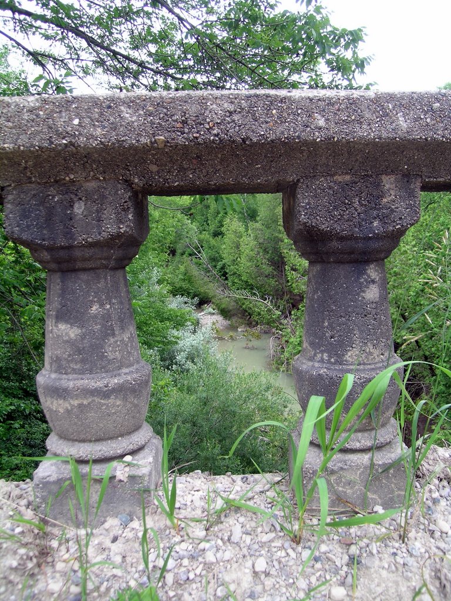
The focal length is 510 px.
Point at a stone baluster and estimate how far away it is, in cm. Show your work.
Pixel: (89, 334)
Edge pixels: (72, 183), (105, 515)
Span in the image = sqrt((105 - 72)^2 + (515 - 183)^2) = 334 px
Physical span: about 53.5 cm
Distance = focal length * physical span / span in the image = 510 * 53.5 / 334 = 81.7 cm
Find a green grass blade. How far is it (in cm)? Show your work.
Pixel: (307, 430)
Edge pixels: (295, 473), (317, 396)
Span in the image = sqrt((317 - 295)^2 + (473 - 396)^2) = 80 px
Physical span: about 10.5 cm
Distance = focal length * physical span / span in the image = 510 * 10.5 / 80 = 66.9 cm
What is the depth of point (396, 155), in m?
0.774
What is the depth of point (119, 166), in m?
0.765
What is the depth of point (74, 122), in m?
0.713
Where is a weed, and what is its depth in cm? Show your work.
Pixel: (166, 482)
Edge pixels: (165, 422), (177, 530)
Span in the image = sqrt((177 - 165)^2 + (530 - 422)^2) = 109 px
Physical span: about 16.6 cm
Distance = focal length * physical span / span in the image = 510 * 16.6 / 109 = 77.7 cm
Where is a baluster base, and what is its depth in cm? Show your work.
Pixel: (114, 493)
Edge pixels: (35, 500), (160, 473)
Span in the image = sqrt((160 - 35)^2 + (500 - 473)^2) = 128 px
Physical span: about 20.8 cm
Distance = focal length * physical span / span in the image = 510 * 20.8 / 128 = 82.9 cm
